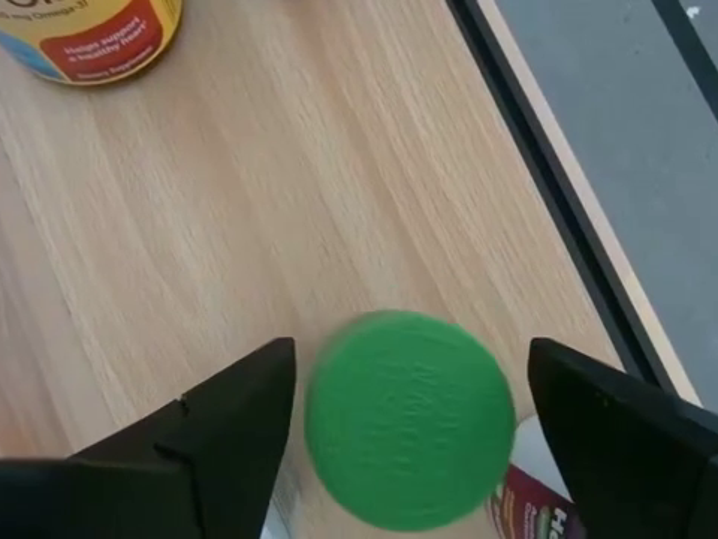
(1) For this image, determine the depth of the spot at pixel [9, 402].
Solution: The depth is 0.224 m.
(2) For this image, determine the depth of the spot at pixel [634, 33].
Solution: The depth is 1.165 m.
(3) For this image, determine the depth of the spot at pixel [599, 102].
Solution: The depth is 1.130 m.
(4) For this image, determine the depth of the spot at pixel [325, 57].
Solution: The depth is 0.209 m.
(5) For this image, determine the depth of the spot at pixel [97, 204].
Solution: The depth is 0.195 m.
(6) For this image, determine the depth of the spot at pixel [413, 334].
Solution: The depth is 0.098 m.
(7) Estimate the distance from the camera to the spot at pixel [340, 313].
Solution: It's 0.194 m away.
